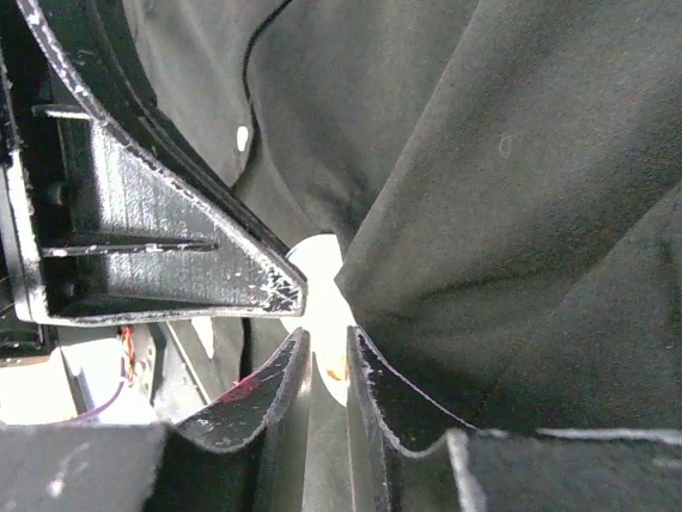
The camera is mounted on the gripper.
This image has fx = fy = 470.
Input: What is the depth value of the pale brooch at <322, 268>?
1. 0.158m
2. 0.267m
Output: 1
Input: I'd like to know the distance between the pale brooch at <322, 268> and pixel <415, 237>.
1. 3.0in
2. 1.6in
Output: 2
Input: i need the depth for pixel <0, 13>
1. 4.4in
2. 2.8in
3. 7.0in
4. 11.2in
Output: 1
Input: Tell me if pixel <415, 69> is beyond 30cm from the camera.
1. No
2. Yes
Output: 1
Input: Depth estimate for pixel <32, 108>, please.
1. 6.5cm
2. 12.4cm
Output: 2
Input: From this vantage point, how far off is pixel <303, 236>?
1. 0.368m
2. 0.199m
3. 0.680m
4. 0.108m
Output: 2
